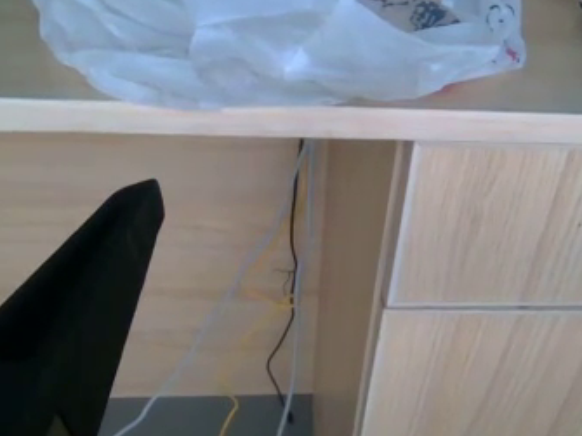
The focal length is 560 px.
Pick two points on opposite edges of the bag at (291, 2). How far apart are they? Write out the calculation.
True size: about 28.6 cm
Opposite edges: (33, 2), (520, 2)
Apparent size = 520 - 33 = 487 px
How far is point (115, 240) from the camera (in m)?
0.103
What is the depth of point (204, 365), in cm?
110.7
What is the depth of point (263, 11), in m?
0.199
